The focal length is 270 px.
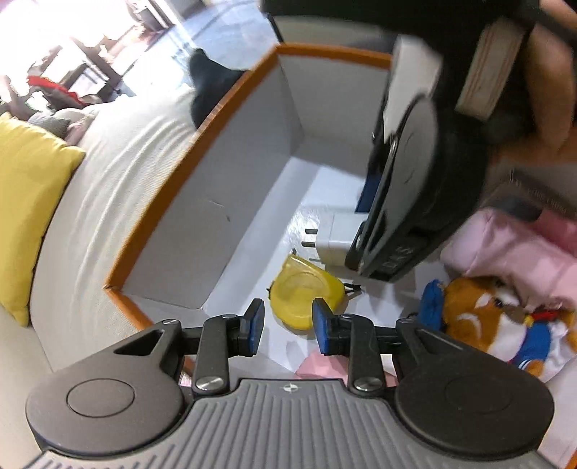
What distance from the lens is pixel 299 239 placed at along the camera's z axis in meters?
0.180

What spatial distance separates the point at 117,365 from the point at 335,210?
0.510 ft

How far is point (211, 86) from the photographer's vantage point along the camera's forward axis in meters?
0.290

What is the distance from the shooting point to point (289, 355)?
15.8 cm

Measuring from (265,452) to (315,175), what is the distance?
0.179 m

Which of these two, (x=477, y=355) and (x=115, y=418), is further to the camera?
(x=477, y=355)

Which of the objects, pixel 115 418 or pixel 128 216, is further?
pixel 128 216

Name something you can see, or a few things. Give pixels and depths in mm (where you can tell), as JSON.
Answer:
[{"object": "round yellow tape measure", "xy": [307, 292]}, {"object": "sock", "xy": [208, 83], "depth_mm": 293}, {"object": "yellow cushion", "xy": [28, 202]}, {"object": "orange-rimmed box", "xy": [151, 224]}, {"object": "white plug charger", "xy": [337, 238]}]

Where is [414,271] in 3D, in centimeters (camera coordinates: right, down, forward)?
(7.5, 2.0, 15.2)

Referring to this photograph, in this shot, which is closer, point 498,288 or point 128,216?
point 498,288

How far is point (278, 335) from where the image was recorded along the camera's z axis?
164 mm

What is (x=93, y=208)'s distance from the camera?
0.906 feet

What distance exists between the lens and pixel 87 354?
8.28 inches

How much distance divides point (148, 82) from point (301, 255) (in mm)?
1978

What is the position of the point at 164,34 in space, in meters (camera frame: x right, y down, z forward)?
(-1.232, -1.969, 1.811)

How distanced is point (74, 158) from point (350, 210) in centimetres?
48.7

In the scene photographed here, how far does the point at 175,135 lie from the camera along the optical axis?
27.0 centimetres

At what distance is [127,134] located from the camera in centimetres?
31.1
